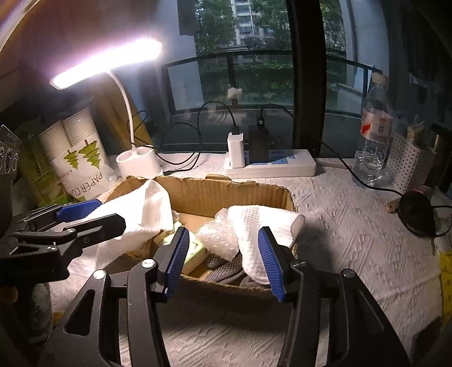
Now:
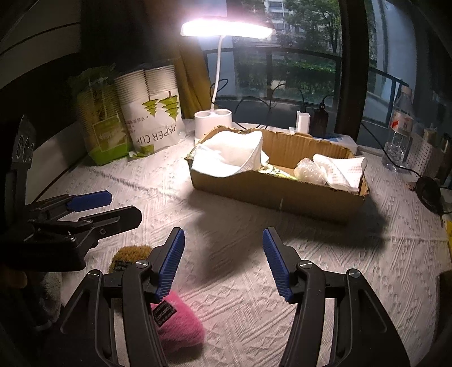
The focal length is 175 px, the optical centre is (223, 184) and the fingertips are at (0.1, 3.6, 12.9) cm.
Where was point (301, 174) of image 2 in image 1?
[203, 244]
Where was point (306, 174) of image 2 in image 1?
[207, 244]
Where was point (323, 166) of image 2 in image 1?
[238, 227]
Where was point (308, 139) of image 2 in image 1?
[224, 182]
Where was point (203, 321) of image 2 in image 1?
out of view
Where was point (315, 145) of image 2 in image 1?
[236, 189]
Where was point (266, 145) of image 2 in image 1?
[175, 196]
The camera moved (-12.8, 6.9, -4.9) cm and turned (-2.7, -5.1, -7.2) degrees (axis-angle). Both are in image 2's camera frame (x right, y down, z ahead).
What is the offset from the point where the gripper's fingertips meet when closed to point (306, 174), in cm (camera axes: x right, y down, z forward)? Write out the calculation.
Same point in image 1: (207, 244)
Lens distortion: too large to triangulate
Estimated depth ≈ 23.5 cm
Right of the camera ≈ 12.1 cm
Down from the camera ≈ -1.5 cm
Offset = (right, down, depth) - fingertips = (12.1, -1.5, 23.5) - (0.1, 3.6, 12.9) = (12.0, -5.1, 10.6) cm
Would the fingertips close on that exact spot? no
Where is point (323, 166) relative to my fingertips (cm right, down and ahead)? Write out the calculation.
Same point in image 1: (238, 227)
Lens distortion: too large to triangulate
Estimated depth ≈ 23.7 cm
Right of the camera ≈ 15.5 cm
Down from the camera ≈ -2.8 cm
Offset = (right, down, depth) - fingertips = (15.5, -2.8, 23.7) - (0.1, 3.6, 12.9) = (15.4, -6.4, 10.8) cm
Would the fingertips close on that exact spot? no
